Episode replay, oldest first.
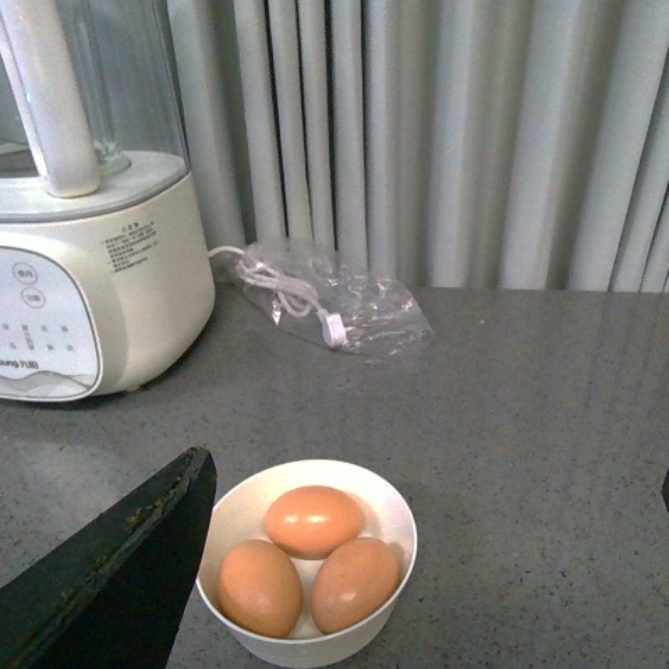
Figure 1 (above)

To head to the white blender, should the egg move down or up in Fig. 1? up
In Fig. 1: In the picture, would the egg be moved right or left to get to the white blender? left
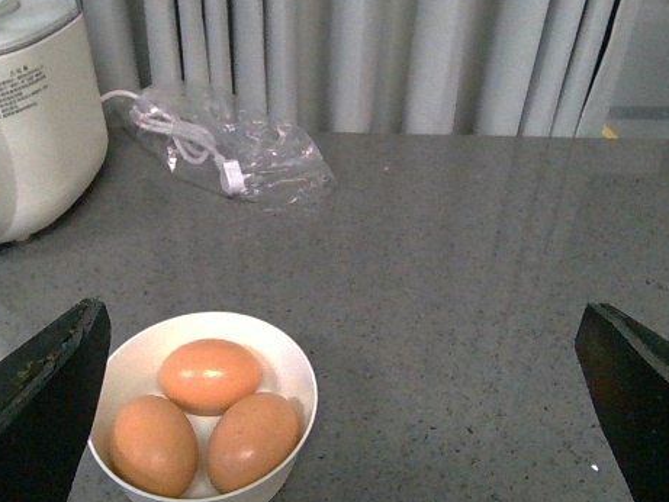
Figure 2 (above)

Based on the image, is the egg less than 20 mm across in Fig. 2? no
